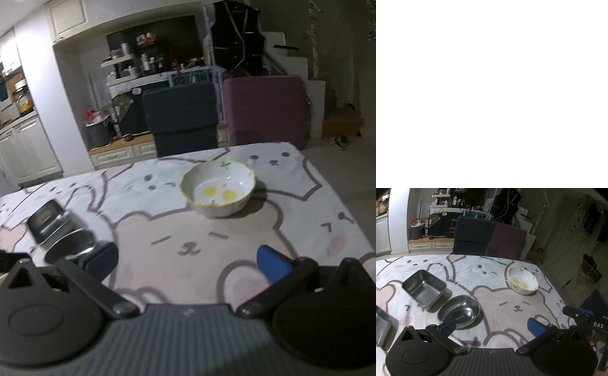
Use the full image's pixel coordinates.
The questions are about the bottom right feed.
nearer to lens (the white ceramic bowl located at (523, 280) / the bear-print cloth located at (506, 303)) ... bear-print cloth
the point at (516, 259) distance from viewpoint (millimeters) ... 2224
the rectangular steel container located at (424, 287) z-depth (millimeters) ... 321
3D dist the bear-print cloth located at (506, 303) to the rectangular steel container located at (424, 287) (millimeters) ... 293
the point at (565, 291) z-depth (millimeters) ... 2084
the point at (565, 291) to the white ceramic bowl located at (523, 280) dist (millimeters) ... 2222
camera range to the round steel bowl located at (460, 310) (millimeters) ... 301
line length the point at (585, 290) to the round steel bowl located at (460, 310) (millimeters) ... 2360
